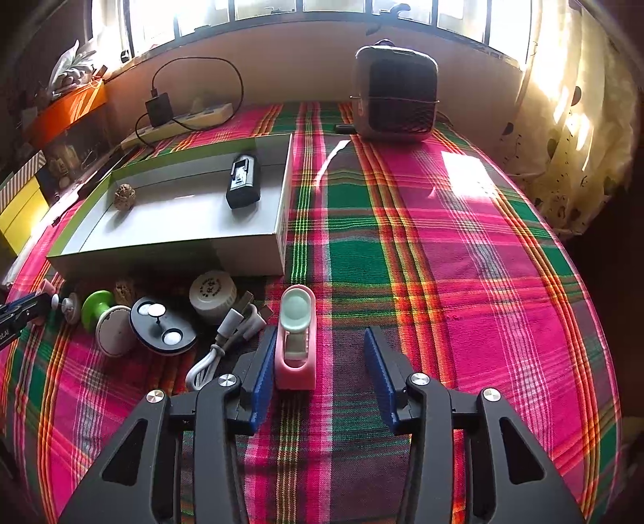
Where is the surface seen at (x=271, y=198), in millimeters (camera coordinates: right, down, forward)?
(-42, -62, 204)

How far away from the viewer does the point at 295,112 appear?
392mm

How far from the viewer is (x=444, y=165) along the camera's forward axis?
25.8 cm

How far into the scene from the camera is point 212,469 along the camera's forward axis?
0.040 metres

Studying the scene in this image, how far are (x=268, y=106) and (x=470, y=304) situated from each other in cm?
51.2

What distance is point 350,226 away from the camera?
0.597ft

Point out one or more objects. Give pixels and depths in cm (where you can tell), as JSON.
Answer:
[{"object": "pink holder", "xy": [296, 343], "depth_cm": 10.7}, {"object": "black disc", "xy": [162, 330], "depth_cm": 11.1}, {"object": "small grey heater", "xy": [395, 94], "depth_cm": 23.3}, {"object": "round white tub", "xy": [213, 296], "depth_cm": 12.3}, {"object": "barred window", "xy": [281, 8]}, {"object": "green knob", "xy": [96, 308]}]

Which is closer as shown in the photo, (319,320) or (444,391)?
(444,391)

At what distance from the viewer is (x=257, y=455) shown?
0.293 feet

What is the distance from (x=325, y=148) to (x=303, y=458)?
0.294 metres

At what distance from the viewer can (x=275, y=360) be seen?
10.1 cm

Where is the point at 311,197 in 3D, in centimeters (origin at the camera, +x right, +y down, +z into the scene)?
(-0.8, -6.3, 20.8)

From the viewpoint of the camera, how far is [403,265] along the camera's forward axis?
6.26 inches

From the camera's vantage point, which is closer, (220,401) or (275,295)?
(220,401)

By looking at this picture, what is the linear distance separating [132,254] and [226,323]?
0.285 ft

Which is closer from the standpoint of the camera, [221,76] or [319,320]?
[319,320]

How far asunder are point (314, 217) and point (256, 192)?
0.052 metres

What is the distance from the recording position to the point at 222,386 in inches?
2.84
